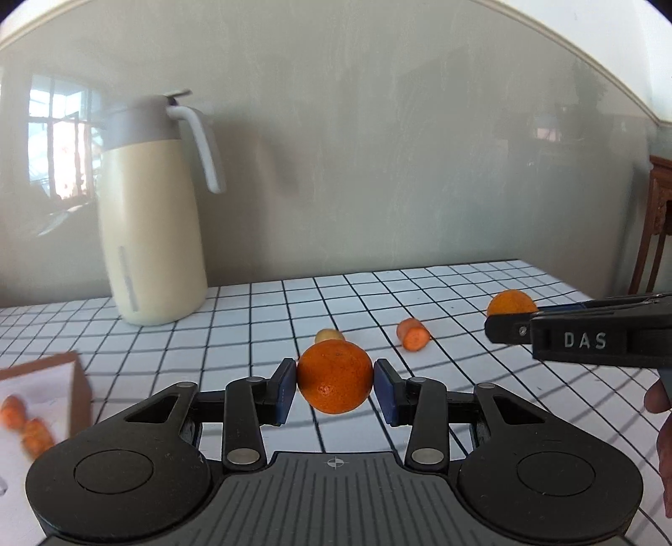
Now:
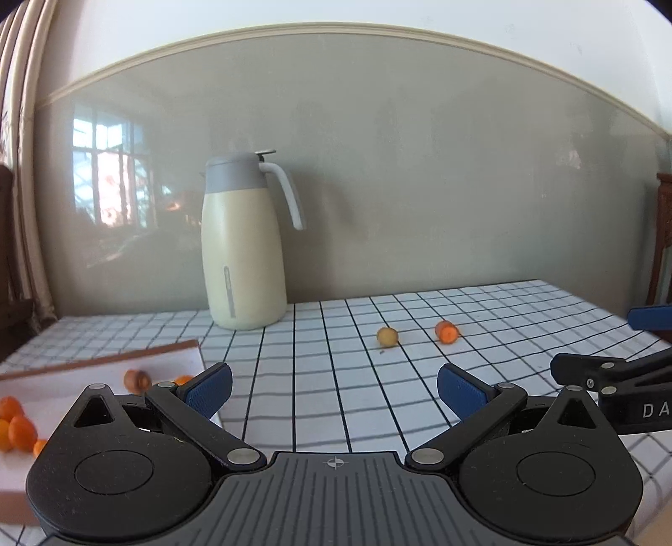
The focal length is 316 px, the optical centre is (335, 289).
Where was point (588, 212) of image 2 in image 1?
[574, 188]
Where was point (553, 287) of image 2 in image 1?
[538, 271]
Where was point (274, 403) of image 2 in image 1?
hidden
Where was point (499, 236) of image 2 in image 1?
[475, 207]
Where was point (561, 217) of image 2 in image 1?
[546, 190]
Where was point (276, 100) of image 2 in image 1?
[206, 38]
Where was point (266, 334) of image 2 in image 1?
[175, 333]
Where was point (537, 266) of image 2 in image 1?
[516, 245]
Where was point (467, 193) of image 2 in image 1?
[440, 153]
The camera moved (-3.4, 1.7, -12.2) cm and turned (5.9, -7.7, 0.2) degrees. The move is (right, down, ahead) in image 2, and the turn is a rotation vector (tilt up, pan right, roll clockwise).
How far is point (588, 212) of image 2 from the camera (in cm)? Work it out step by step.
In image 1: (574, 188)
Lens distortion: too large to triangulate
Depth ≈ 63.8 cm
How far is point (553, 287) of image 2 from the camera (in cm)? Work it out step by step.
In image 1: (538, 271)
Lens distortion: too large to triangulate
Depth ≈ 57.3 cm
